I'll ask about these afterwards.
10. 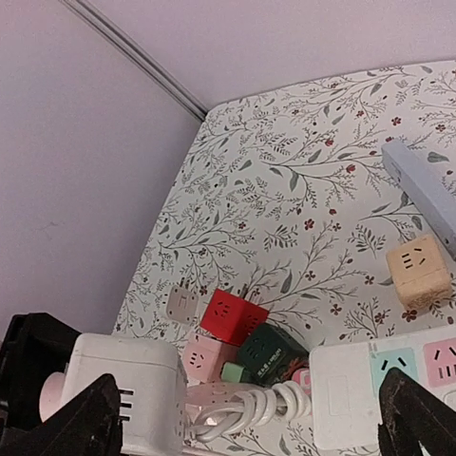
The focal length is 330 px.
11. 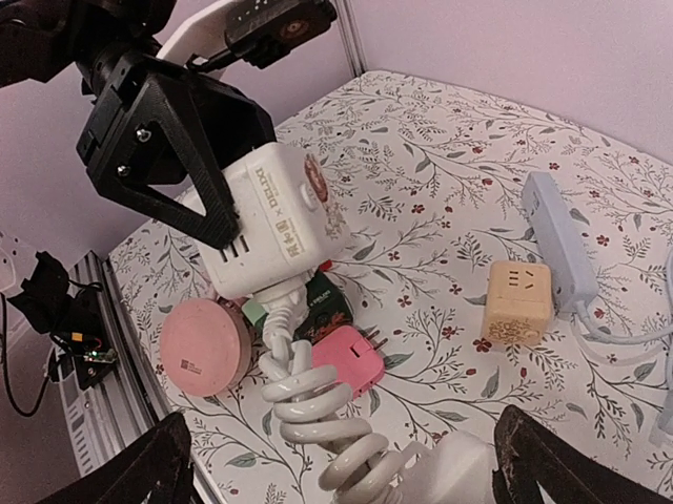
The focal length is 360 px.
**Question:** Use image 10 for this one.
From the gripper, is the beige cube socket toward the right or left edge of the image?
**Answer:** Right

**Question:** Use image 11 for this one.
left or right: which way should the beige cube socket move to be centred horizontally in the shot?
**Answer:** Left

